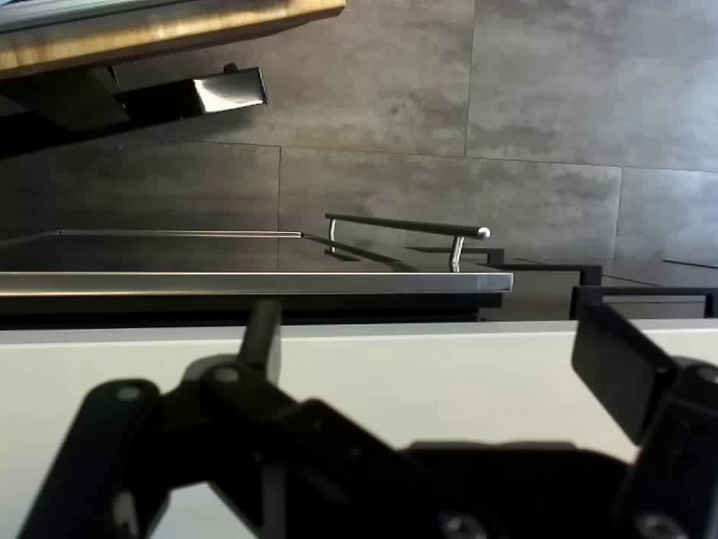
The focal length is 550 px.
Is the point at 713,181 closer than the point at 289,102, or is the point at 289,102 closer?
the point at 289,102

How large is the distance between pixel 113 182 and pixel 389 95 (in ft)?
2.420

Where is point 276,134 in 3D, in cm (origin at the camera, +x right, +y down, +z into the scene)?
(-21.2, -34.5, 139.0)

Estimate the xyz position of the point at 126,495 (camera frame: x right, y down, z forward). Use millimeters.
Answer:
(-35, 34, 81)

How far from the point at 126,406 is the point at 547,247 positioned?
1649mm

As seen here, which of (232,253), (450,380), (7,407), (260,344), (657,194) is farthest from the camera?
(657,194)

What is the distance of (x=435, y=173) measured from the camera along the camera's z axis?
1.522m

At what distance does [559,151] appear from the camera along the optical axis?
1.616 meters

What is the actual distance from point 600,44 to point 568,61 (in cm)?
11.3

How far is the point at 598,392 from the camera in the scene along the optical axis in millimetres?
152

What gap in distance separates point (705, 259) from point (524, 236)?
63.7cm

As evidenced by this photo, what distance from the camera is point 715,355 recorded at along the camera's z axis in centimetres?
52.2

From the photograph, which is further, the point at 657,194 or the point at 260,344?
the point at 657,194

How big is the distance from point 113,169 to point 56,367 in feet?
3.408

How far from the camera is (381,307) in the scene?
48.8 cm

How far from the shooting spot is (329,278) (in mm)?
472

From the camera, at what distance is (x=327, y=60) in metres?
1.407

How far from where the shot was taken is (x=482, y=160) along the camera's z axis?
5.103 ft

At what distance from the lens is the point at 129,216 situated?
4.297 feet

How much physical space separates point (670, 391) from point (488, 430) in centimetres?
37.4

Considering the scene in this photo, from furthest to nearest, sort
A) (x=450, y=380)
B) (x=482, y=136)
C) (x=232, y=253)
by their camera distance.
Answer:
(x=482, y=136) > (x=232, y=253) > (x=450, y=380)

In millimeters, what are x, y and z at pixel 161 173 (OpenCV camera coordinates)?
(-486, -236, 1320)

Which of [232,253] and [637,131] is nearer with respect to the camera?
[232,253]
